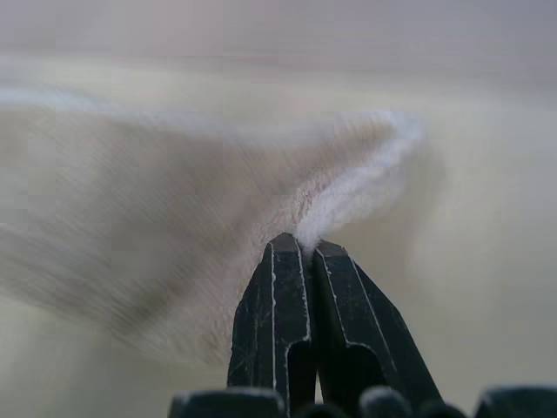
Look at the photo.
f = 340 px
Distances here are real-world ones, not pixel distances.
What is the Euclidean distance between pixel 295,303 and pixel 303,311?
0.2 cm.
Depth-wise, pixel 342,338 or pixel 197,229: which comes first?
(1) pixel 197,229 (2) pixel 342,338
2
I'd like the distance from the camera to pixel 303,311.
(1) 6.2 cm (2) 13.2 cm
1
What's the distance from my viewpoint to pixel 292,158?
(1) 20.9 cm (2) 11.9 cm
2
Tell me how far into the scene pixel 171,300 sits, measured from the camera.
(1) 17.1 cm (2) 10.7 cm
2
Estimate depth: pixel 295,303.
(1) 3.7 cm (2) 6.4 cm (3) 2.2 cm
2
Pixel 197,229 is how far from pixel 372,299?
(1) 6.9 cm (2) 10.7 cm
1
